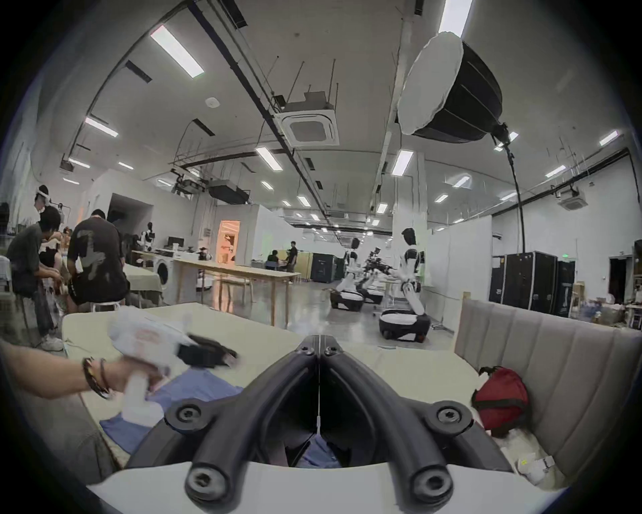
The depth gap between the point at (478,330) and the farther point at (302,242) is 841 cm.
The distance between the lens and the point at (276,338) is 101 cm.
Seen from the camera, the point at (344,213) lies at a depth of 923 cm.
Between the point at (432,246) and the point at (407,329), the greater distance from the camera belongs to the point at (432,246).
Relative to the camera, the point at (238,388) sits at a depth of 50 cm.
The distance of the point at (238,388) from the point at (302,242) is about 869 cm.
